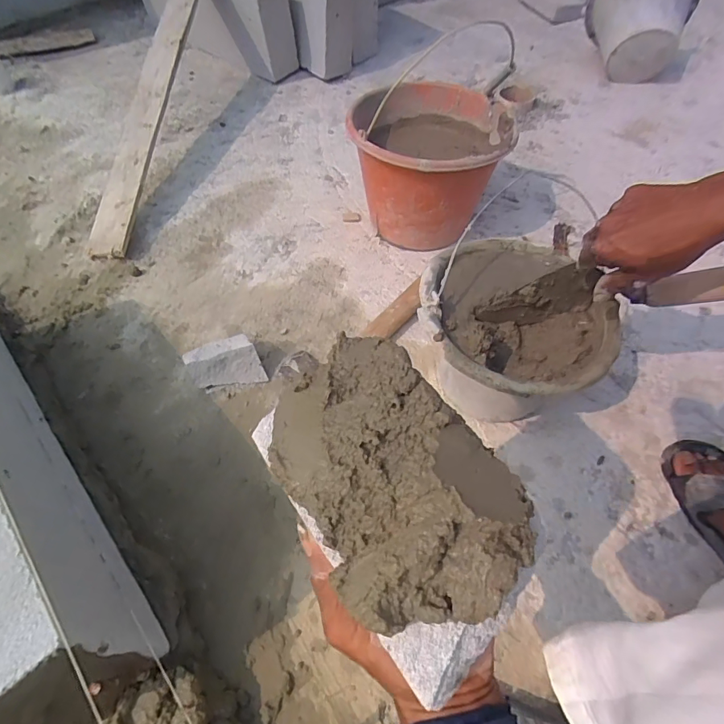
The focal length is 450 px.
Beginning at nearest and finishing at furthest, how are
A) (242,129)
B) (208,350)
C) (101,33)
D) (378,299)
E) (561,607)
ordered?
1. (561,607)
2. (208,350)
3. (378,299)
4. (242,129)
5. (101,33)

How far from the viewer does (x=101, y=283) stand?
0.84 metres

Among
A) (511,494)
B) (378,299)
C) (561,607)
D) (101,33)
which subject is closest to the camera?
(511,494)

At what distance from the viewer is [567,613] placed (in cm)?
49.5

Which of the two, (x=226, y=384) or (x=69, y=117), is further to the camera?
(x=69, y=117)

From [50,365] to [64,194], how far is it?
0.52 meters

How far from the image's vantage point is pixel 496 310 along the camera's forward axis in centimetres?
57.2

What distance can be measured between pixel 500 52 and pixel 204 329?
1.19 meters

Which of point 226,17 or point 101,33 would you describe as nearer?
point 226,17

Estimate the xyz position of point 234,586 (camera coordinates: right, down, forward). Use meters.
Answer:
(-0.154, 0.270, 0.538)

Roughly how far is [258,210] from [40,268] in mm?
440

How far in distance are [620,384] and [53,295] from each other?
3.239ft

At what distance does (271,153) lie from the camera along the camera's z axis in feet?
3.48

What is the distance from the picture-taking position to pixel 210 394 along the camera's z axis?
68.6 cm

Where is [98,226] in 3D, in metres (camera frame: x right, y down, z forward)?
(-0.522, -0.269, 0.886)

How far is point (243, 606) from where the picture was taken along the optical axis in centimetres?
52.1

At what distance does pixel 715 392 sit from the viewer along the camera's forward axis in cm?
67.2

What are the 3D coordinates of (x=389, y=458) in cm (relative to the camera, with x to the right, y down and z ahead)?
(1.3, 4.8, 22.0)

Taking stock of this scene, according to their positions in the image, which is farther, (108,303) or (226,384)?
(108,303)

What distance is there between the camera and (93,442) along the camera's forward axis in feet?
2.10

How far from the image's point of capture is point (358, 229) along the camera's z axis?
0.91 m

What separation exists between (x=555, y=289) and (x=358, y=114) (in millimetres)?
517

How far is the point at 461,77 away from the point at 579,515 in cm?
124.7
